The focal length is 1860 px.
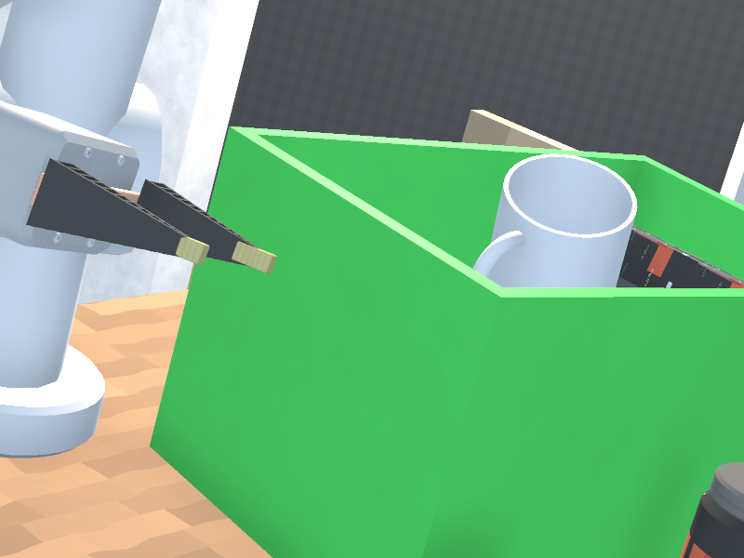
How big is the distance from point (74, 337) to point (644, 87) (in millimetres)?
3161

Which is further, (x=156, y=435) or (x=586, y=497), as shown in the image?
(x=156, y=435)

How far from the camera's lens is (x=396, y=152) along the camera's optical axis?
3.988 feet

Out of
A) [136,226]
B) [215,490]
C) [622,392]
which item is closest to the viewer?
[136,226]

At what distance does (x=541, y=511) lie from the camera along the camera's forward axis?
3.447 ft

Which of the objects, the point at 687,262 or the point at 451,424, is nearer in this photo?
the point at 451,424

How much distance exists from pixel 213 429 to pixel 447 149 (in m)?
0.251

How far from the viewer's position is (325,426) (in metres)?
1.067

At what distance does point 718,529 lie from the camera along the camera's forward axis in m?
1.043

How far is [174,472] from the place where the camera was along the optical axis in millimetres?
1178

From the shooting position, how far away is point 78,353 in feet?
4.025

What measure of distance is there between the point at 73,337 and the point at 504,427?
17.77 inches

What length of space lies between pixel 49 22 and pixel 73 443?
0.885ft

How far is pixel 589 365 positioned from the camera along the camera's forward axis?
3.357 feet

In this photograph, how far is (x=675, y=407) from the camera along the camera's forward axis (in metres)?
1.088

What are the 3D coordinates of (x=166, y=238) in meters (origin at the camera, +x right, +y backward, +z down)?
(-0.089, -0.805, -0.018)

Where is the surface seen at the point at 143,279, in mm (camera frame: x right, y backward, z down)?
(-359, -2922, 1)
